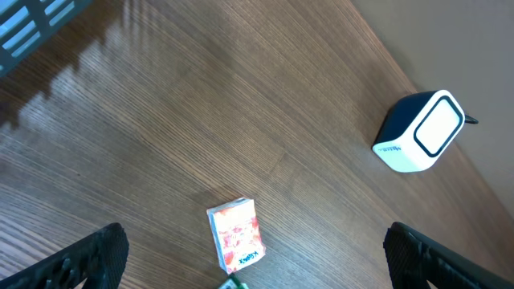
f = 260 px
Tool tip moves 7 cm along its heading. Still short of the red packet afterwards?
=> yes
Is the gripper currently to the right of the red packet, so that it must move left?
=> yes
